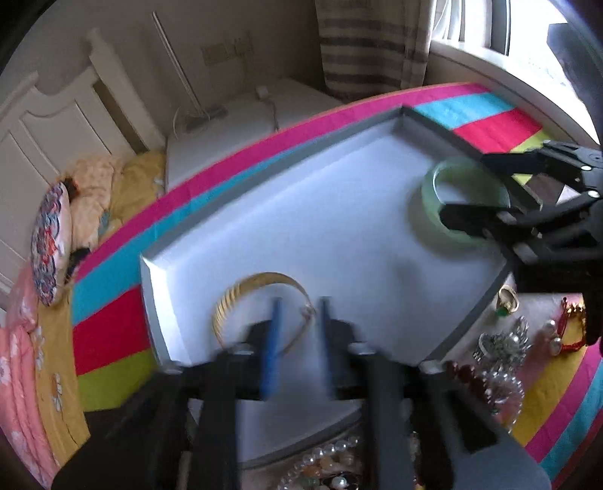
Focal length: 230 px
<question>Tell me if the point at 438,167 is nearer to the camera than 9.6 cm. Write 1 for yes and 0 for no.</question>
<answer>0</answer>
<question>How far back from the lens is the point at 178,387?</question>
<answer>6.2 cm.</answer>
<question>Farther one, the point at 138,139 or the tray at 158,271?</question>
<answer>The point at 138,139.</answer>
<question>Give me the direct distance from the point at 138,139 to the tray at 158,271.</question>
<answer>73.8 cm.</answer>
